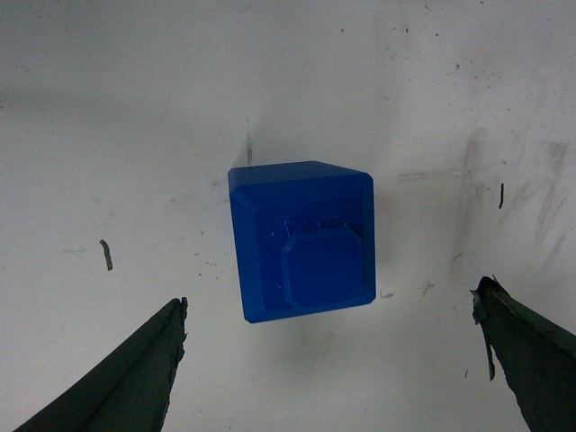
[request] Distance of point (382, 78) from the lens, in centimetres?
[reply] 18.2 centimetres.
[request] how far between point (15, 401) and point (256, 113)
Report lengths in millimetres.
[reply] 184 millimetres.
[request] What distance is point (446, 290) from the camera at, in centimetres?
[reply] 21.9 centimetres.
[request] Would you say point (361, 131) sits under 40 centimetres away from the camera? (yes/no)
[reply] Yes.
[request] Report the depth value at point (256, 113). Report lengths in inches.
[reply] 6.8 inches.
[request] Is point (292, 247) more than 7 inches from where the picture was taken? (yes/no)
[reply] No.
